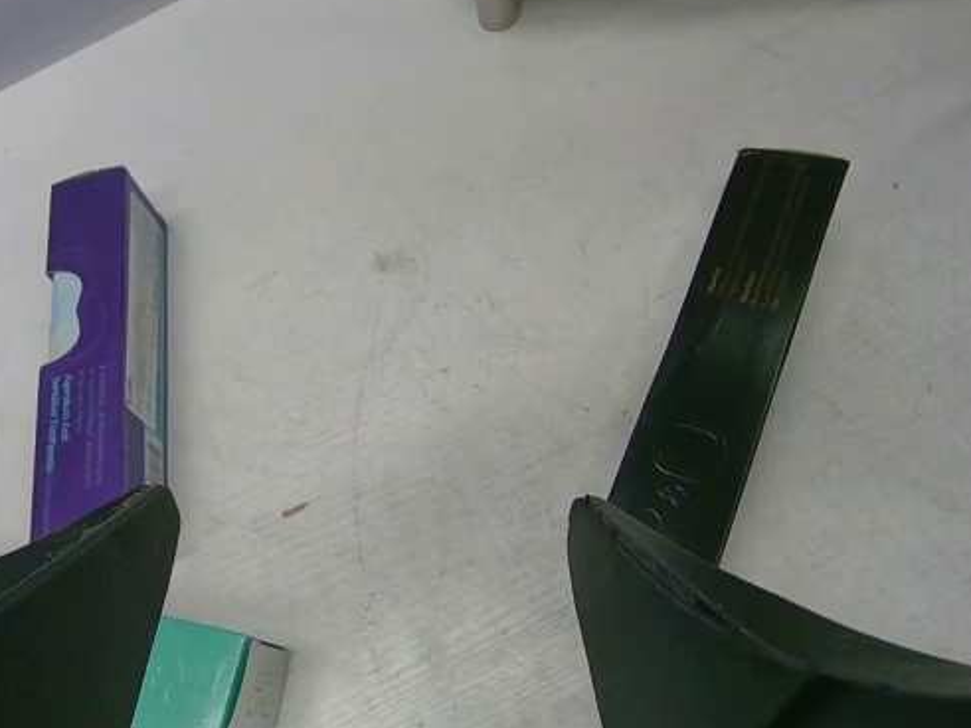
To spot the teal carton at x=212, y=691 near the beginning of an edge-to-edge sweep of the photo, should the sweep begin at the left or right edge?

left

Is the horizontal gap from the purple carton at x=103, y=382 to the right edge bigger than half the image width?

yes

